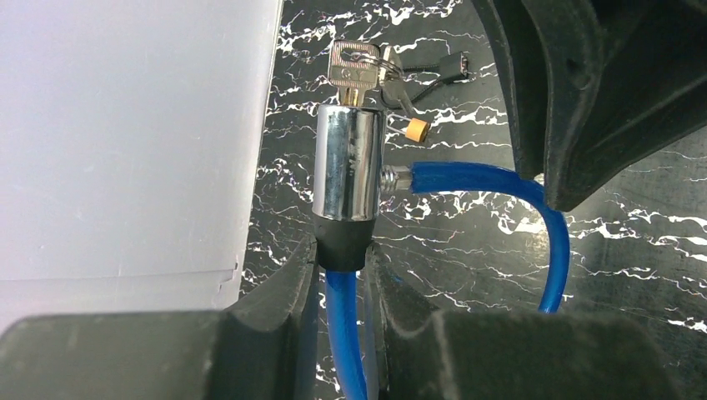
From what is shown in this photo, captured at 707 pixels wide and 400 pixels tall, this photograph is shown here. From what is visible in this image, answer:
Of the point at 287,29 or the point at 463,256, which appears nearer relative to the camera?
the point at 463,256

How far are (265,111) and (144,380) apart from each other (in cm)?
75.5

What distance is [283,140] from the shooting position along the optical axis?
2.299ft

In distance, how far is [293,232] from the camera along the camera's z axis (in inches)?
26.27

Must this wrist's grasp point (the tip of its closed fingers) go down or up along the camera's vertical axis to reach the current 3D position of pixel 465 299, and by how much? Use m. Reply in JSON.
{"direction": "down", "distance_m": 0.106}

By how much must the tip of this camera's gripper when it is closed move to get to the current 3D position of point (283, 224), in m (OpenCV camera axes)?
(-0.117, 0.022, 0.534)

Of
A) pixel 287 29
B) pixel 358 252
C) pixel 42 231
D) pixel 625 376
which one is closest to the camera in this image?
pixel 625 376

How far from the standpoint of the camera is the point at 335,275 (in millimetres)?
133

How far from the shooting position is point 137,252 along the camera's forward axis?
0.61 meters

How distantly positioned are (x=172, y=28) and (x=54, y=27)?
0.542ft

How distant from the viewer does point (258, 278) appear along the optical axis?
2.352 ft

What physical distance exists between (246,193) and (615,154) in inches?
27.37

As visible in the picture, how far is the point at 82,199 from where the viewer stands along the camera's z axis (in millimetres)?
534

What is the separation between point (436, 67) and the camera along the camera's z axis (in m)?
0.51

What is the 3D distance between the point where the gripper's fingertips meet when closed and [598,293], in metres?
0.36

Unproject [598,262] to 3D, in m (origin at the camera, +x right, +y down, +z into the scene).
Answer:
(0.268, 0.063, 0.380)

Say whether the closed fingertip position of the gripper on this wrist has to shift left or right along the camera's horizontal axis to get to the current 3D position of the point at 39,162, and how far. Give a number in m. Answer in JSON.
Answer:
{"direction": "left", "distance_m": 0.420}

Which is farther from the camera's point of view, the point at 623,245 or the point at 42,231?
the point at 42,231

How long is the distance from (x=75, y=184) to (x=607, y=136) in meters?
0.63

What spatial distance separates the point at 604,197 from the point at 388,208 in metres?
0.27

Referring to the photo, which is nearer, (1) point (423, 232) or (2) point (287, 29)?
(1) point (423, 232)

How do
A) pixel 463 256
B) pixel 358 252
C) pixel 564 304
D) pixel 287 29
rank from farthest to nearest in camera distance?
1. pixel 287 29
2. pixel 463 256
3. pixel 564 304
4. pixel 358 252

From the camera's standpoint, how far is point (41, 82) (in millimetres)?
479

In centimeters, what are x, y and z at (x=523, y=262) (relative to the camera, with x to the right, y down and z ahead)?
(20.9, 7.1, 42.5)

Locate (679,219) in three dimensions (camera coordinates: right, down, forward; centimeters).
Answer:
(32.1, 1.6, 34.4)

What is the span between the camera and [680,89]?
10.7cm

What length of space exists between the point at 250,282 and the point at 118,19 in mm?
502
